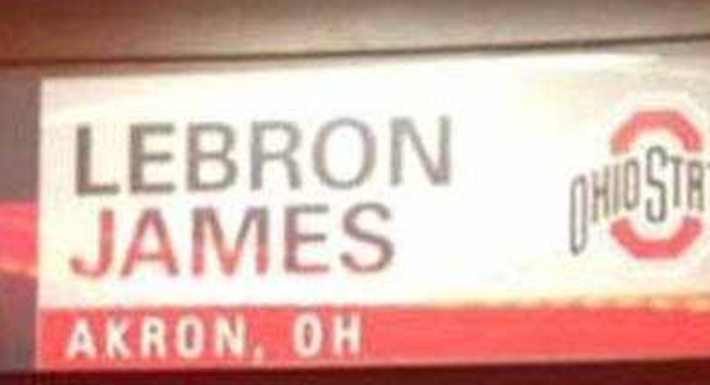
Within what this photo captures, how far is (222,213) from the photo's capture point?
177 inches

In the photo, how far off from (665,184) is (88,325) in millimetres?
813

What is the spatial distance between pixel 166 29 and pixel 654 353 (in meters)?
0.82

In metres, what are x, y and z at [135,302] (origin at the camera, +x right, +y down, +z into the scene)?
(-0.30, 0.15, 4.50)

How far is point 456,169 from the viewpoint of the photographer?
14.6ft

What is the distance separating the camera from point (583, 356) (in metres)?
4.36

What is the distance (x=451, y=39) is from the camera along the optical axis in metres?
4.49

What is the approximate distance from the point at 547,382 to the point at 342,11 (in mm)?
585

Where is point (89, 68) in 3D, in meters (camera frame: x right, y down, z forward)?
(-0.37, -0.17, 4.57)

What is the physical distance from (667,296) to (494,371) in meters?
0.26

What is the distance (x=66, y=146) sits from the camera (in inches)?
179

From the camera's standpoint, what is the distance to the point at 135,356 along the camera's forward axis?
4.49 metres

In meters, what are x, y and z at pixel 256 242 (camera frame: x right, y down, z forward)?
(-0.13, 0.07, 4.49)

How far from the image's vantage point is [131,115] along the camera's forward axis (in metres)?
4.54

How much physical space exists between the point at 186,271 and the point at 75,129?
0.25m

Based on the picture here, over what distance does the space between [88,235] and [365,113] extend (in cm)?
42

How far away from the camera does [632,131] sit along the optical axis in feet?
14.4

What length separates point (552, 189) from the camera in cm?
442
